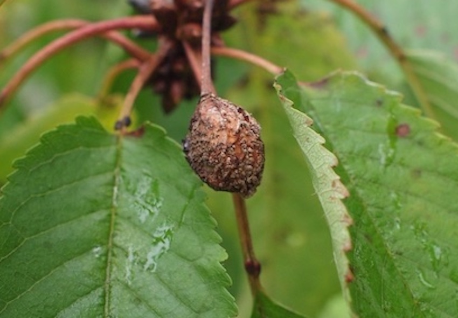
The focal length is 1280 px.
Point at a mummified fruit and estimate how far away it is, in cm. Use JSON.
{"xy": [225, 146], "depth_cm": 17.2}
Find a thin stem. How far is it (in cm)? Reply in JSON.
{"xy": [247, 244], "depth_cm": 19.3}
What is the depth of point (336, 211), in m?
0.17
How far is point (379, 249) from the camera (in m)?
0.18
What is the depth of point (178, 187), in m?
0.19
